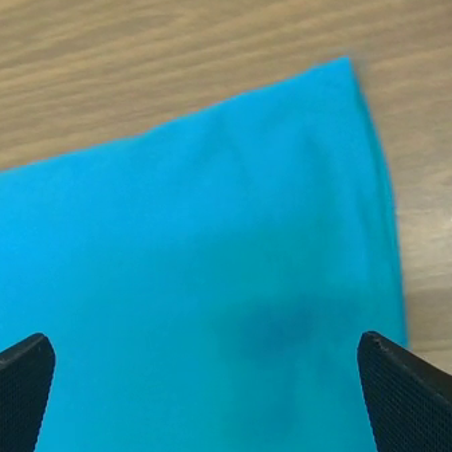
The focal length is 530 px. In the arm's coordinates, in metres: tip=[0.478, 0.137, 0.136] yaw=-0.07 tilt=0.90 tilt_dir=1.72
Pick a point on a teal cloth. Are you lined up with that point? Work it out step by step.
Teal cloth: pixel (203, 264)
Going straight down, the gripper lands at: (272, 313)
Offset right in the image: about -0.036 m
Offset up in the image: about 0.026 m
Image right, in the arm's axes = (cos(yaw), sin(yaw)) = (cos(-0.07), sin(-0.07)) = (0.998, -0.070)
Image up, in the arm's axes = (-sin(yaw), cos(yaw)) = (0.070, 0.998)
Move = offset right * image right + offset up * image up = -0.036 * (0.998, -0.070) + 0.026 * (0.070, 0.998) = (-0.034, 0.028) m
Target = tip + move = (0.478, 0.137) + (-0.034, 0.028) = (0.444, 0.165) m
Distance to move = sqrt((-0.034)^2 + 0.028^2) = 0.044 m
Lined up (within 0.02 m)? 0.044 >= 0.02, so no
